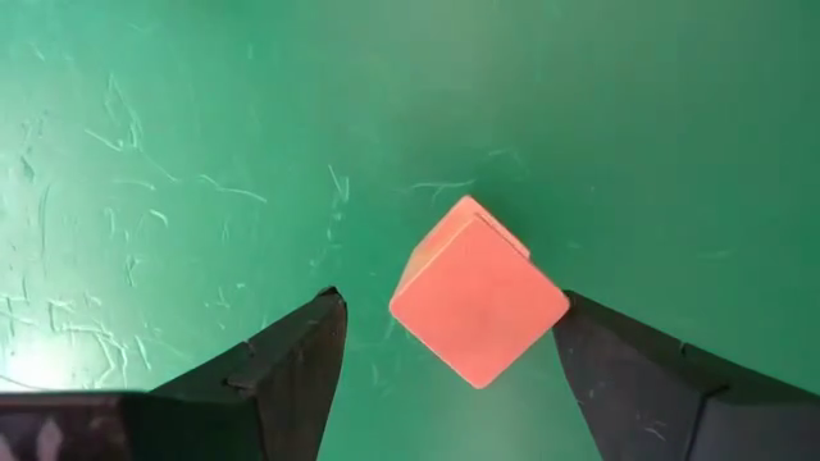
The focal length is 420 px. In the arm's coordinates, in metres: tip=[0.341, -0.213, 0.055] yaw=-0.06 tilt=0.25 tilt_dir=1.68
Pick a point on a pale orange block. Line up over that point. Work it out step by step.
Pale orange block: at (477, 307)
Where the gripper would land: (452, 307)
Offset right in the picture ~ 0.005 m
Offset up in the picture ~ 0.003 m
Picture right, in the arm's axes = (cos(yaw), sin(yaw)) = (cos(-0.06), sin(-0.06)) = (0.998, -0.060)
Picture up, in the arm's axes = (-sin(yaw), cos(yaw)) = (0.060, 0.998)
Move = offset right * picture right + offset up * picture up = 0.005 * (0.998, -0.060) + 0.003 * (0.060, 0.998) = (0.005, 0.003) m
Target = tip + move = (0.341, -0.213) + (0.005, 0.003) = (0.346, -0.210) m
Length of the move = sqrt(0.005**2 + 0.003**2) = 0.006 m
Lined up before the move (within 0.02 m)? 0.006 < 0.02, so yes
